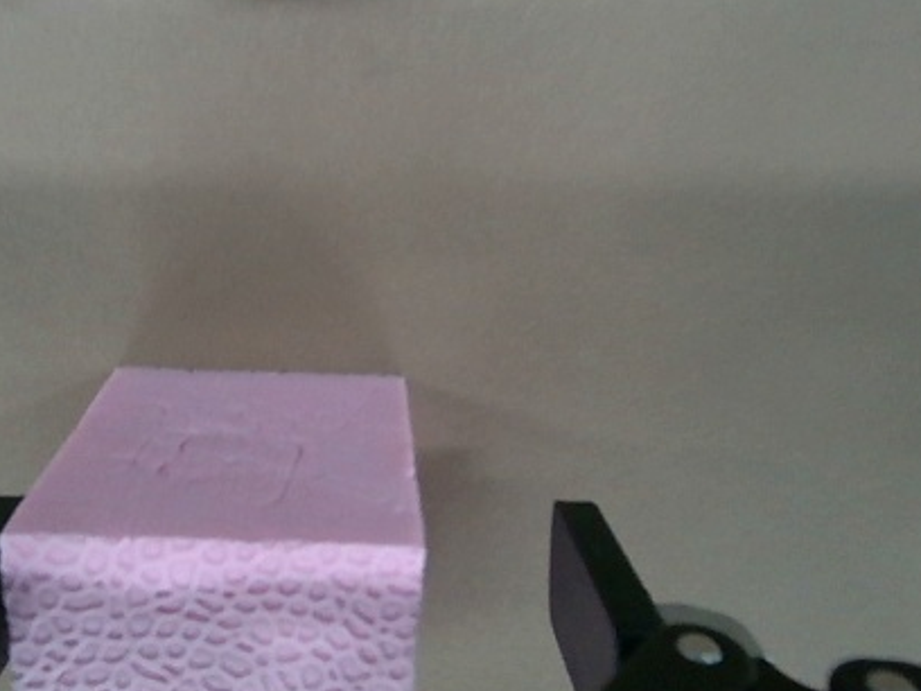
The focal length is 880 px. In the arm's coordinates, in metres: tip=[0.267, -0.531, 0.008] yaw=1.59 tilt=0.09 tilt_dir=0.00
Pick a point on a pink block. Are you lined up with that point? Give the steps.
Pink block: pixel (213, 558)
Going straight down, the gripper lands at: (293, 550)
Gap right in the image ≈ -0.008 m
Gap up in the image ≈ 0.024 m
Image right, in the arm's axes = (cos(yaw), sin(yaw)) = (cos(1.59), sin(1.59)) = (-0.019, 1.000)
Image up, in the arm's axes = (-sin(yaw), cos(yaw)) = (-1.000, -0.019)
Move = gap right * image right + gap up * image up = -0.008 * (-0.019, 1.000) + 0.024 * (-1.000, -0.019) = (-0.024, -0.008) m
New position = tip + move = (0.267, -0.531) + (-0.024, -0.008) = (0.243, -0.539) m
Distance to move = sqrt((-0.024)^2 + (-0.008)^2) = 0.025 m
Lined up (within 0.02 m)? 0.025 >= 0.02, so no
